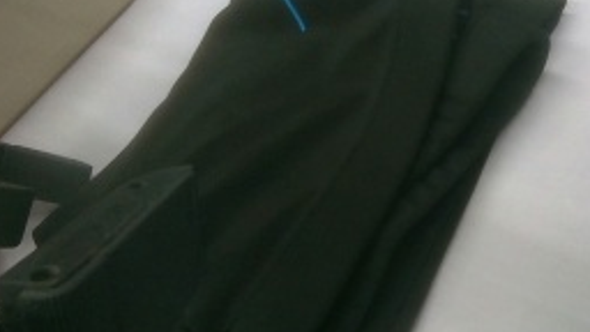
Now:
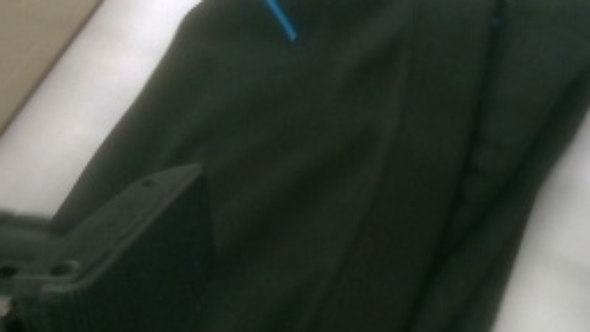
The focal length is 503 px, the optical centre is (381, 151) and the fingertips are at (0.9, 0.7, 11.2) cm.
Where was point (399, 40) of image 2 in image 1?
[386, 27]
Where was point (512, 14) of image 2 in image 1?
[477, 7]
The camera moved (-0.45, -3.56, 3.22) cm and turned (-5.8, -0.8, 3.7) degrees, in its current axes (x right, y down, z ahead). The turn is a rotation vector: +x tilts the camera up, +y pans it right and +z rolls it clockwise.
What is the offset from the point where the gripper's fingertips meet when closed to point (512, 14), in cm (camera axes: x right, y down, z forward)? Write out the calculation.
In image 1: (477, 7)
Lens distortion: small
With the camera's turn undone = (477, 7) rotated by (5.8, 0.8, -3.7) degrees = (476, -57)
Disparity in y = -57 − 14 = -71 px
Pixels from centre = -57 − 151 = -208 px
Depth = (focal length × move down − pixels from centre × move ahead) ÷ disparity = (503 × (-3.56) − (-208) × 3.22) ÷ (-71) = (-1790.68 − (-669.76)) ÷ (-71) = -1120.92 ÷ (-71) = 15.8 cm
Right of the camera = (x − centre x) × depth ÷ focal length = (512 − 381) × 15.8 ÷ 503 = 4.1 cm
Down from the camera = (y − centre y) × depth ÷ focal length = (14 − 151) × 15.8 ÷ 503 = -4.3 cm
Offset = (right, down, depth) − fingertips = (4.1, -4.3, 15.8) − (0.9, 0.7, 11.2) = (3.2, -5.0, 4.6) cm
If I closed now, would that point be between the fingertips? no
